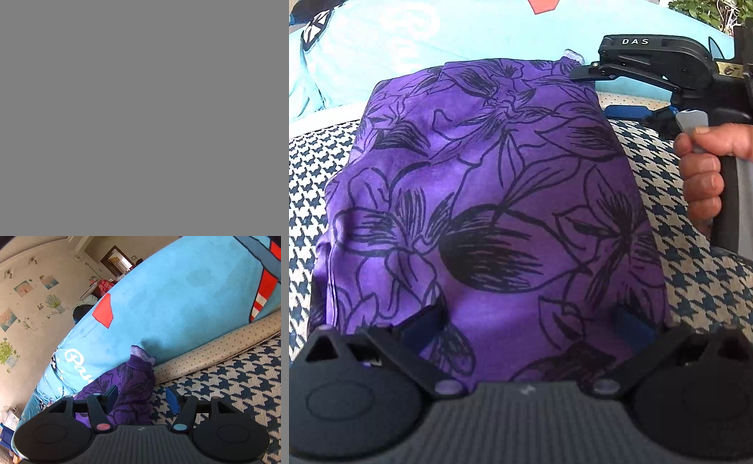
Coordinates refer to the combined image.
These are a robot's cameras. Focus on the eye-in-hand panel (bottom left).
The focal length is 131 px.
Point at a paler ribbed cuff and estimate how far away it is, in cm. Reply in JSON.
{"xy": [140, 353], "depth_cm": 19.8}
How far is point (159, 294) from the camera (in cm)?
17.5
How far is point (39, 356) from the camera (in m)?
1.481
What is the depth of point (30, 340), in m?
1.407
